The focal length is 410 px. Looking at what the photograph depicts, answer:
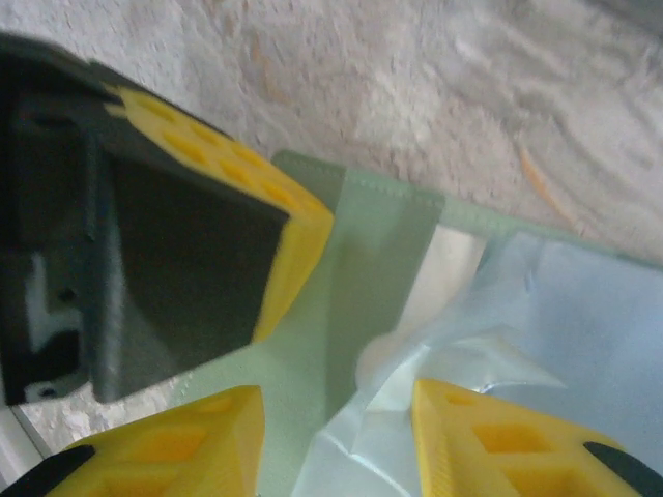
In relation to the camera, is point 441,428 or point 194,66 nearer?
point 441,428

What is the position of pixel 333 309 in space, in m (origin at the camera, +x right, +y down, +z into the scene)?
(0.000, 0.019, 0.125)

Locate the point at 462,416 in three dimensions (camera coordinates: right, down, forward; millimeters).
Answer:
(23, 30, 72)

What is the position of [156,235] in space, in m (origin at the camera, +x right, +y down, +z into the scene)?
(-0.031, -0.002, 0.070)

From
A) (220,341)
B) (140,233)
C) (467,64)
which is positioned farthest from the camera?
(467,64)

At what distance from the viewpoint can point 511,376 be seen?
0.10 meters

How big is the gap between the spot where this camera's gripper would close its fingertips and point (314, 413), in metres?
0.04

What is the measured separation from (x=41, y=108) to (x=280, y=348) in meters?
0.09

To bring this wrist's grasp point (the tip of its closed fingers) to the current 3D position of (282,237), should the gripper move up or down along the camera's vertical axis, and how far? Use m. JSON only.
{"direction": "up", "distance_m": 0.038}

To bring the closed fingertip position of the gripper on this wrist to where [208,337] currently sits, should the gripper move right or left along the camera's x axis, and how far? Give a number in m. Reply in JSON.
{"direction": "left", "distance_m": 0.029}

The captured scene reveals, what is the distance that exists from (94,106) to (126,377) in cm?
5.5

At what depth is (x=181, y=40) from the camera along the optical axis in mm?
160

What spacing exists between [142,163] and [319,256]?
6.7 cm

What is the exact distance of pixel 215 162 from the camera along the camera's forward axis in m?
0.09

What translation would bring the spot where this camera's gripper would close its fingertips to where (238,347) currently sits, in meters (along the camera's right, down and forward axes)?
(-0.024, -0.011, 0.005)

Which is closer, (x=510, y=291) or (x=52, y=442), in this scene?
(x=510, y=291)

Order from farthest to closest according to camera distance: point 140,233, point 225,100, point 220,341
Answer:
1. point 225,100
2. point 220,341
3. point 140,233

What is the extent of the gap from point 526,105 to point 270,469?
0.436 ft

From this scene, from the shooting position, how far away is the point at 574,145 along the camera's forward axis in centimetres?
10.6

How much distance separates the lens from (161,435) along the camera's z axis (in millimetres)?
71

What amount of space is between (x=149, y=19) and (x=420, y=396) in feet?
0.59

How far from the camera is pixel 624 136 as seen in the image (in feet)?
0.33

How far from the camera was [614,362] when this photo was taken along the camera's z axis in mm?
98

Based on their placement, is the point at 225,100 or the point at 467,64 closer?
the point at 467,64

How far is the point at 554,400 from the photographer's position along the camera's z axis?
0.10 metres

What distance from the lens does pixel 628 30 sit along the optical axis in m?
0.10
